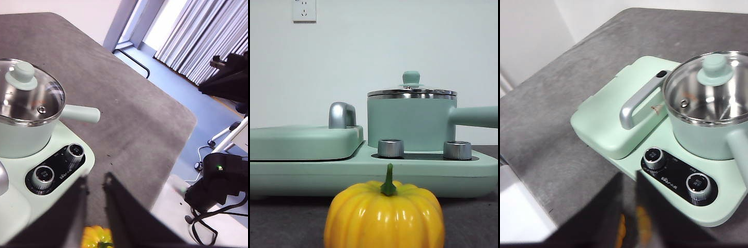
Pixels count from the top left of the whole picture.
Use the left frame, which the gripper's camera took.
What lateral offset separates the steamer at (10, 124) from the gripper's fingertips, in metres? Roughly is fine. 0.12 metres left.
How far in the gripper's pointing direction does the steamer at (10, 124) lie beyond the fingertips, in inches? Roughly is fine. 8 inches.
